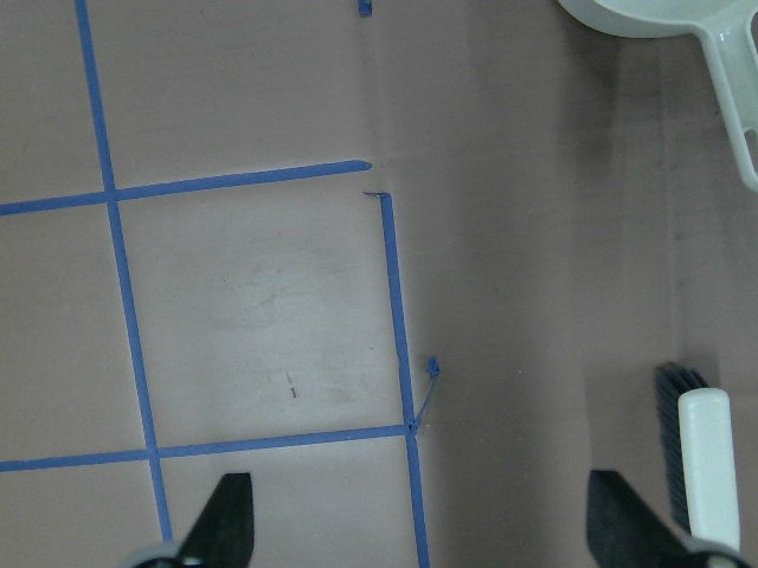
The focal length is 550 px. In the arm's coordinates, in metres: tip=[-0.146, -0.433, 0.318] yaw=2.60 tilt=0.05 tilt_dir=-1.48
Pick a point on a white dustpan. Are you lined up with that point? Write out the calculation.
White dustpan: pixel (719, 23)
Where the gripper would land: (410, 324)
Offset right in the picture ≈ 0.235 m
Offset up in the picture ≈ 0.232 m
Picture right, in the arm's axes = (cos(yaw), sin(yaw)) = (cos(2.60), sin(2.60)) = (-0.857, 0.516)
Picture up, in the arm's axes = (-sin(yaw), cos(yaw)) = (-0.516, -0.857)
Move = offset right × picture right + offset up × picture up = 0.235 × (-0.857, 0.516) + 0.232 × (-0.516, -0.857) = (-0.321, -0.078) m
Goal = tip + move = (-0.146, -0.433) + (-0.321, -0.078) = (-0.467, -0.511) m
Distance to move = √((-0.321)² + (-0.078)²) = 0.330 m
Lined up (within 0.02 m)? 0.330 ≥ 0.02, so no
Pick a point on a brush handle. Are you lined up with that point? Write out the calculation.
Brush handle: pixel (704, 407)
Where the gripper would land: (410, 324)
Offset right in the picture ≈ 0.228 m
Offset up in the picture ≈ -0.061 m
Picture right, in the arm's axes = (cos(yaw), sin(yaw)) = (cos(2.60), sin(2.60)) = (-0.857, 0.516)
Picture up, in the arm's axes = (-sin(yaw), cos(yaw)) = (-0.516, -0.857)
Move = offset right × picture right + offset up × picture up = 0.228 × (-0.857, 0.516) + (-0.061) × (-0.516, -0.857) = (-0.164, 0.170) m
Goal = tip + move = (-0.146, -0.433) + (-0.164, 0.170) = (-0.310, -0.263) m
Distance to move = √((-0.164)² + 0.170²) = 0.236 m
Lined up (within 0.02 m)? 0.236 ≥ 0.02, so no
